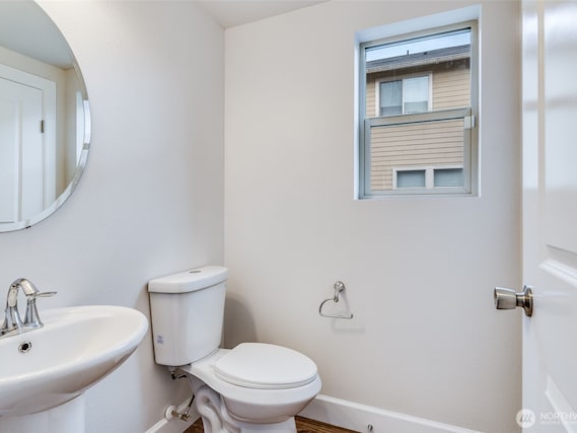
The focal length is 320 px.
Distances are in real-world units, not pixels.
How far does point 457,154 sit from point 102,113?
1.64m

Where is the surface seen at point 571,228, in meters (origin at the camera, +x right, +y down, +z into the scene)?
(0.39, 0.02, 0.46)

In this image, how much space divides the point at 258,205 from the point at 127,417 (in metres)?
1.18

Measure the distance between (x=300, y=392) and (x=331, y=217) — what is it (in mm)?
859

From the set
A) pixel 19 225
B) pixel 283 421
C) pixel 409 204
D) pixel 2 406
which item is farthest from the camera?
pixel 409 204

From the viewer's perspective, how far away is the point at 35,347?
35.2 inches

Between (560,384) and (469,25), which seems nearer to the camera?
(560,384)

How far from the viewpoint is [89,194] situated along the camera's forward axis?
1205 millimetres

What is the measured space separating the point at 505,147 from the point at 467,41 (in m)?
0.64

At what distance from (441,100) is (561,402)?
153 centimetres

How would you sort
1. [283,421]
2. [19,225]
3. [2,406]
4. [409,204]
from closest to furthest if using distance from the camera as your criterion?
[2,406] → [19,225] → [283,421] → [409,204]

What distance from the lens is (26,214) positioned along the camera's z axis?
1.00 metres

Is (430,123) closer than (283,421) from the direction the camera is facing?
No

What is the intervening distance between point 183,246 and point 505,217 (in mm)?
1527

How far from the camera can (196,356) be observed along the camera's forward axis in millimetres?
1464

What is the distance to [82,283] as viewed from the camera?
1170 mm

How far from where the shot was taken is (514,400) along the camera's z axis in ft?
4.70

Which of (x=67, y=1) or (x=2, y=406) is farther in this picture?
(x=67, y=1)

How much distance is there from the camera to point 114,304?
1.28m

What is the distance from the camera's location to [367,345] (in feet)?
5.49

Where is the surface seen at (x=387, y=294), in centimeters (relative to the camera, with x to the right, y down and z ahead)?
(50, 40, 164)

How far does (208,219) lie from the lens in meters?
1.86

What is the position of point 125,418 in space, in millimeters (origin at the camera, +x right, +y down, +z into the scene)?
(-673, 831, 1323)
